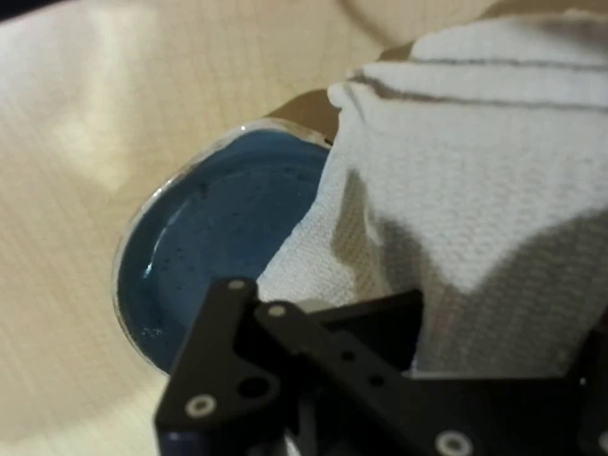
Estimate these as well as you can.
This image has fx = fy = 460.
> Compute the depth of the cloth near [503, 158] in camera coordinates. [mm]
120mm.
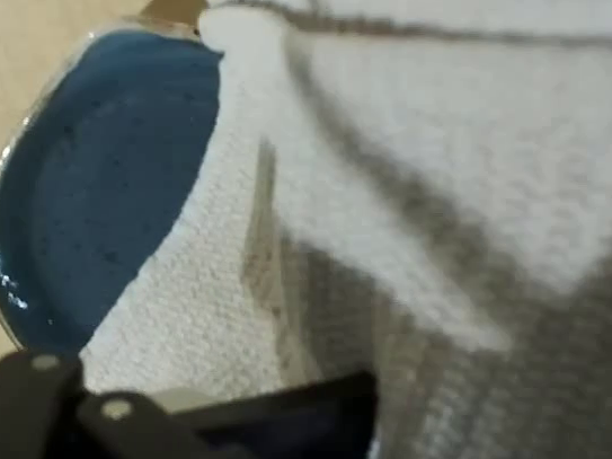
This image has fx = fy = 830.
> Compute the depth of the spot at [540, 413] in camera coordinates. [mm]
125mm.
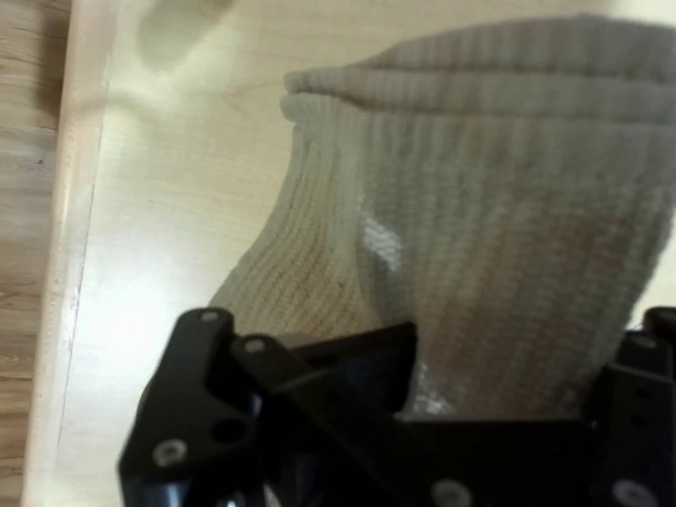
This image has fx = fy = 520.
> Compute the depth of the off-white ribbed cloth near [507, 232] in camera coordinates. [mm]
124mm.
